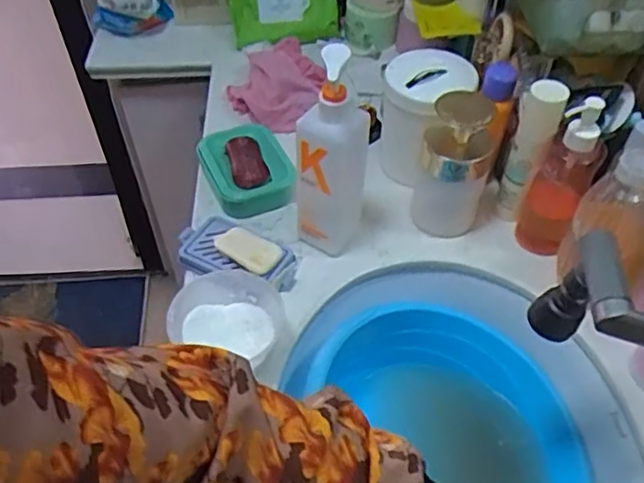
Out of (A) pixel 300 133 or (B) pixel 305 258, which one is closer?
(A) pixel 300 133

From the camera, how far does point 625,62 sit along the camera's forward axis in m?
0.803

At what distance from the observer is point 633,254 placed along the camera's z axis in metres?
0.663

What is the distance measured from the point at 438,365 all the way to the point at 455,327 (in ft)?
0.214

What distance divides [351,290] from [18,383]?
0.545 meters

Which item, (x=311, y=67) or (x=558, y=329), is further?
(x=311, y=67)

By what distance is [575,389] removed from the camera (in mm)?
709

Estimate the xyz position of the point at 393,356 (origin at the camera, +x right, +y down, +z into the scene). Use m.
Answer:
(0.088, 0.142, 0.794)

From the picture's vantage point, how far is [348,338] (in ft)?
2.422

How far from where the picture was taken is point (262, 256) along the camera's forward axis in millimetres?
724

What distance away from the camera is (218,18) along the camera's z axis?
1.103 metres

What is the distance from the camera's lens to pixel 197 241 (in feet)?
2.458

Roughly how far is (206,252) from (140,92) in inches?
18.53

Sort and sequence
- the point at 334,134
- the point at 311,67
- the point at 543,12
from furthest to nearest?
the point at 311,67 → the point at 543,12 → the point at 334,134

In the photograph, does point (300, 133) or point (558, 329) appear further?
point (300, 133)

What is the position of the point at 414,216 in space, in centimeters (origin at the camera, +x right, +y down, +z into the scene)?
(11.6, -3.1, 80.6)

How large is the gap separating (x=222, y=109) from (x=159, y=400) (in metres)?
0.866

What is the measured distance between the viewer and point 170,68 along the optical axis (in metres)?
1.054

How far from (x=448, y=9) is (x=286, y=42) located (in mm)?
259

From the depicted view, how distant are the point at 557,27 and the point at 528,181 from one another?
16.9 centimetres

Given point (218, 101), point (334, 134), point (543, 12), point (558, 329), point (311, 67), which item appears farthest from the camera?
point (218, 101)

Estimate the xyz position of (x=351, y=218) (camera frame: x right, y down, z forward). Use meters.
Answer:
(0.035, -0.027, 0.751)

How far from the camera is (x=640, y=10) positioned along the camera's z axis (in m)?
0.663
